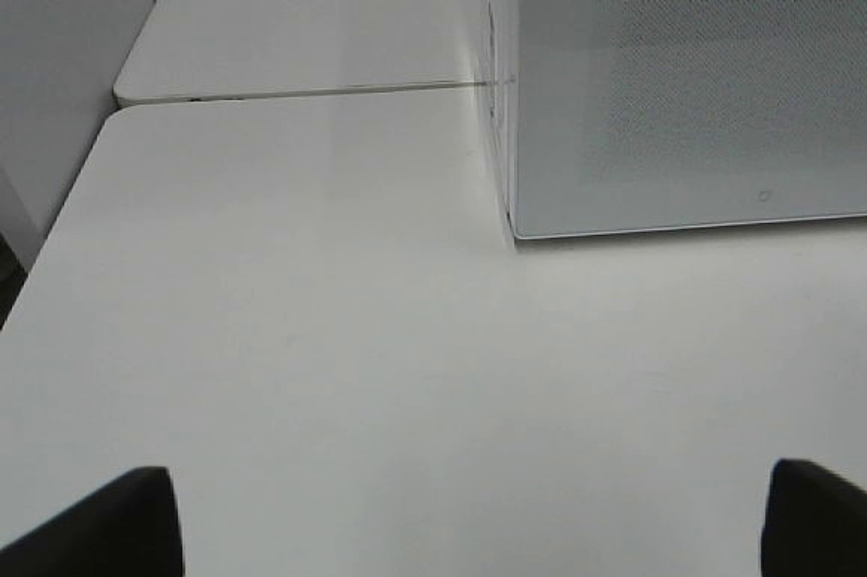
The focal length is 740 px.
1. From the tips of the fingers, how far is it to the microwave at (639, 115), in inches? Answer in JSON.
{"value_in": 14.6}
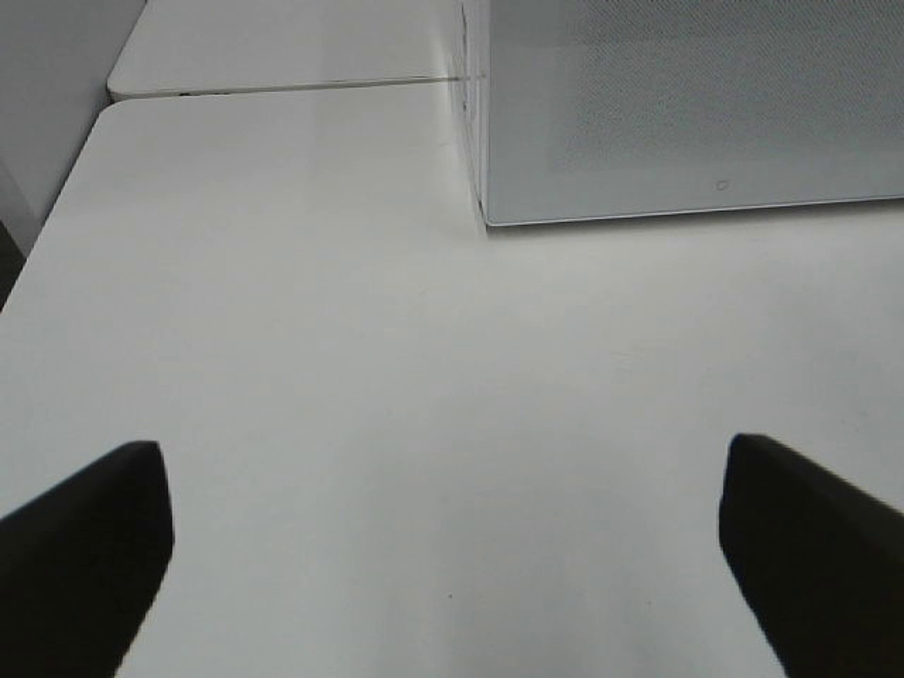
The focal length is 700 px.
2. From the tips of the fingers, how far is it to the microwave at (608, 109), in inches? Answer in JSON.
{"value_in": 14.6}
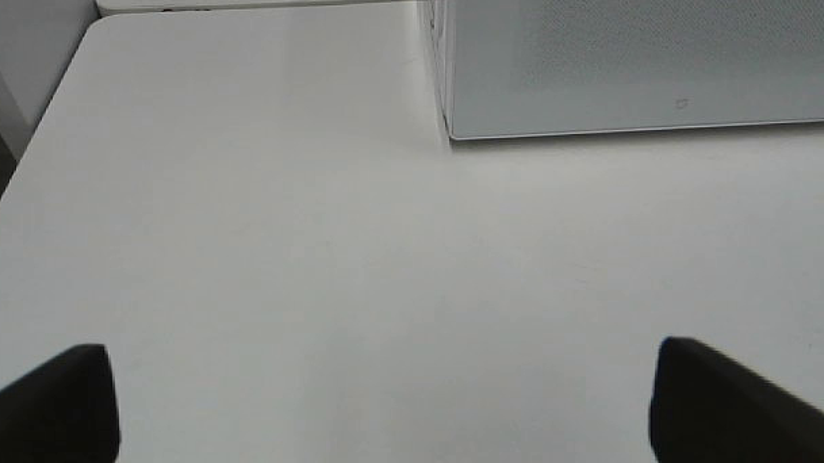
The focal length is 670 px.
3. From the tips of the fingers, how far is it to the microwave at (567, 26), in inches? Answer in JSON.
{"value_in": 15.2}
